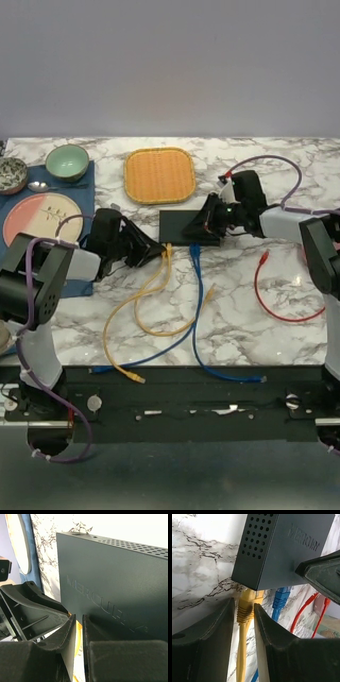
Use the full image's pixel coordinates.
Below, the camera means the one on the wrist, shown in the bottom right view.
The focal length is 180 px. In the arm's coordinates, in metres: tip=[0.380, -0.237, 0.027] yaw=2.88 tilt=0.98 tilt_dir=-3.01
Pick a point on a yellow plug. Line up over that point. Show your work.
Yellow plug: pixel (245, 613)
Where the gripper would land: (240, 607)
Offset right in the image ≈ -0.002 m
Offset up in the image ≈ -0.001 m
Image right, in the arm's axes = (cos(yaw), sin(yaw)) = (cos(2.88), sin(2.88)) = (-0.966, 0.259)
Image up, in the arm's axes = (-sin(yaw), cos(yaw)) = (-0.259, -0.966)
Move = offset right × image right + offset up × image up = -0.002 × (-0.966, 0.259) + (-0.001) × (-0.259, -0.966) = (0.002, 0.000) m
New position = tip + move = (0.380, -0.237) + (0.002, 0.000) = (0.382, -0.237) m
Length of the move = √(0.002² + 0.000²) = 0.002 m
Lined up to begin with (within 0.02 m)? 0.002 < 0.02, so yes
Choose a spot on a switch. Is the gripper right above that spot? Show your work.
Switch: pixel (292, 532)
Where the gripper would land: (240, 607)
Offset right in the image ≈ 0.050 m
Offset up in the image ≈ 0.054 m
Image right, in the arm's axes = (cos(yaw), sin(yaw)) = (cos(2.88), sin(2.88)) = (-0.966, 0.259)
Image up, in the arm's axes = (-sin(yaw), cos(yaw)) = (-0.259, -0.966)
Move = offset right × image right + offset up × image up = 0.050 × (-0.966, 0.259) + 0.054 × (-0.259, -0.966) = (-0.062, -0.039) m
New position = tip + move = (0.380, -0.237) + (-0.062, -0.039) = (0.318, -0.276) m
Length of the move = √((-0.062)² + (-0.039)²) = 0.073 m
Lined up (within 0.02 m)? 0.073 ≥ 0.02, so no
